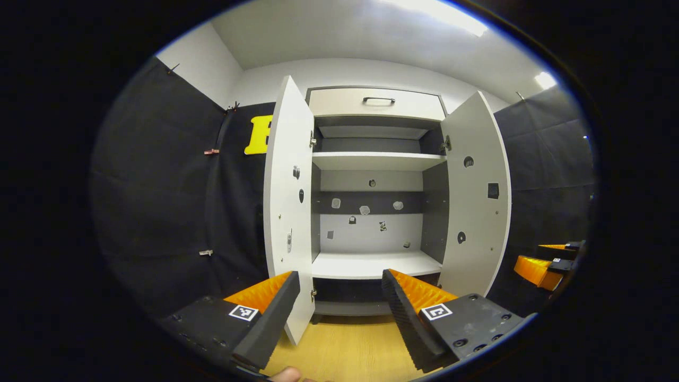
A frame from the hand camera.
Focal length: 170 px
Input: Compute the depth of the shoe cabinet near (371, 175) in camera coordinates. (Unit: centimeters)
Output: 76.0 cm
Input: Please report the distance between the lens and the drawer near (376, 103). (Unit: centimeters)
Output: 50.4 cm
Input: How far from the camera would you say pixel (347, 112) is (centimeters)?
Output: 51.4 cm
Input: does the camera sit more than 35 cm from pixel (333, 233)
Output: Yes
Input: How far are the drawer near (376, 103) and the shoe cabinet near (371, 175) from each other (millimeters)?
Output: 366 mm
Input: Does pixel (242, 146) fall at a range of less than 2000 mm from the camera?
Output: Yes
